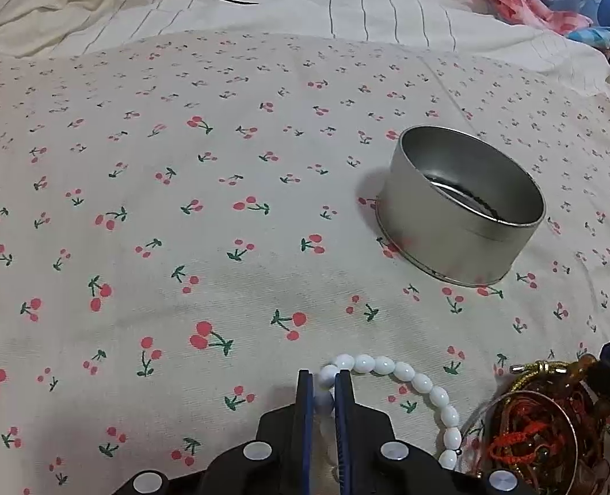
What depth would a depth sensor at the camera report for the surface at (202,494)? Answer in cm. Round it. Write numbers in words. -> six centimetres
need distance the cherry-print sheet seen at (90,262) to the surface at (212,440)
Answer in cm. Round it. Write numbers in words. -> eleven centimetres
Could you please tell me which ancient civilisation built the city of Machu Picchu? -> The Inca
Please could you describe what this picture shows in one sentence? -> Dark gripper fingers are at a string of white beads on a pale cherry-print cloth, with an open round metal container and a tangle of red and gold-coloured items nearby.
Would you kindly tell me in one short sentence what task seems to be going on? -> The gripper seems to be picking up or moving a string of white beads.
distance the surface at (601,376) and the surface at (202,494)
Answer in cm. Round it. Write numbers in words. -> eighteen centimetres
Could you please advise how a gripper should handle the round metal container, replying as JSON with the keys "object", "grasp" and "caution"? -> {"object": "round metal container", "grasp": "pinch the wall at the rim with one finger inside and one outside, or grip both outer sides if the jaws open wide enough", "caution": "use gentle force so the thin wall does not bend and the container does not tip"}
